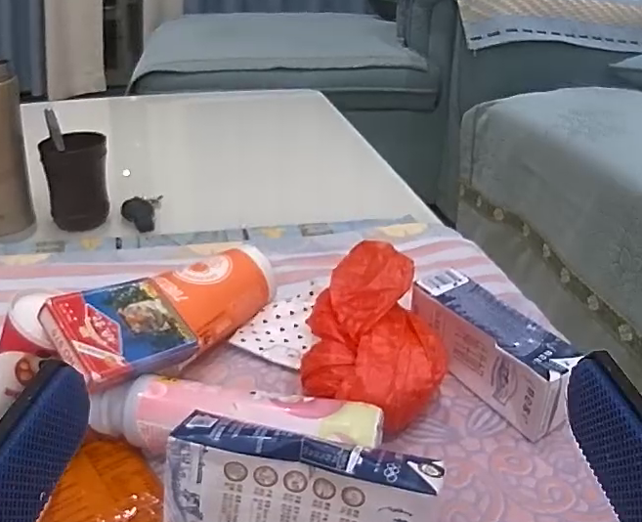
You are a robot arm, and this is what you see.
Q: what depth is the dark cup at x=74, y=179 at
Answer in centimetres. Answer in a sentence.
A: That's 58.5 cm.
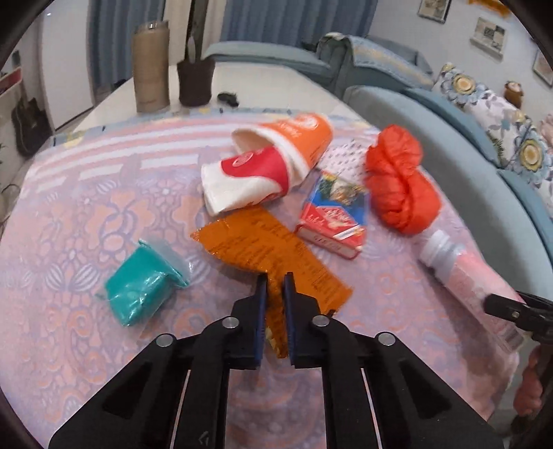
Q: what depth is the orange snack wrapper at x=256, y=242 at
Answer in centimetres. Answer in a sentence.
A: That's 14.5 cm.
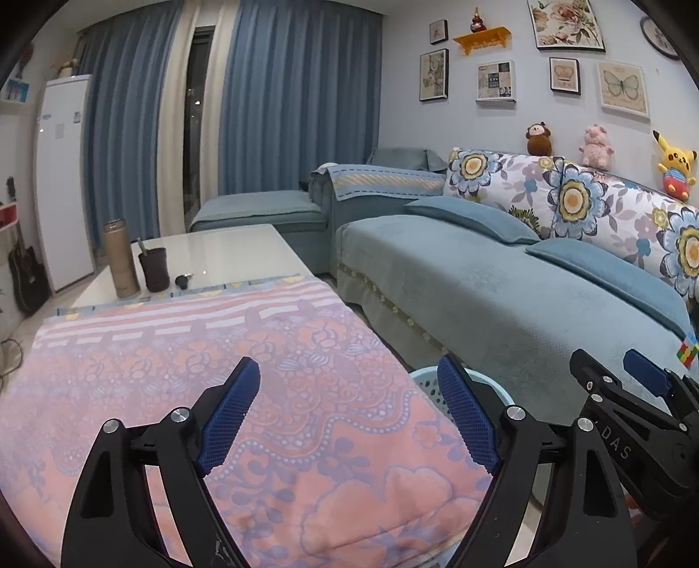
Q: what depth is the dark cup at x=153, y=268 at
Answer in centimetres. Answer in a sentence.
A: That's 50.6 cm.
